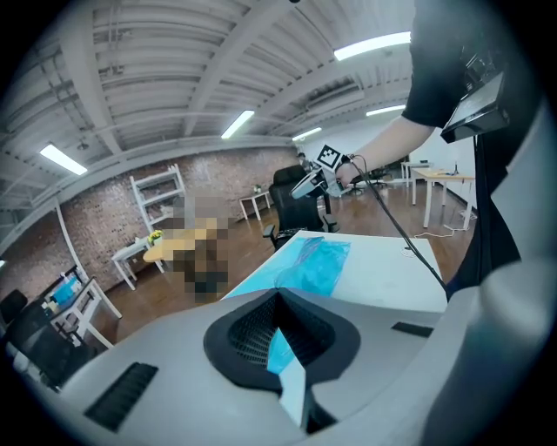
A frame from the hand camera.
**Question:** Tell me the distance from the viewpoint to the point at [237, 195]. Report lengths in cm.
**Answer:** 419.4 centimeters

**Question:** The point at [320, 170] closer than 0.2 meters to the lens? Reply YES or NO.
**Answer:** NO

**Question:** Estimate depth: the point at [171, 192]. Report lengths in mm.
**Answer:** 2307 millimeters

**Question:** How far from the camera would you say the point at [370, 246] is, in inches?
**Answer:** 17.0 inches

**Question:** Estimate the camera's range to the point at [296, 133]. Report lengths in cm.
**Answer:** 522.5 centimeters

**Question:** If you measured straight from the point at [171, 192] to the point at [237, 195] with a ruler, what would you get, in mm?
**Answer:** 2118 millimeters

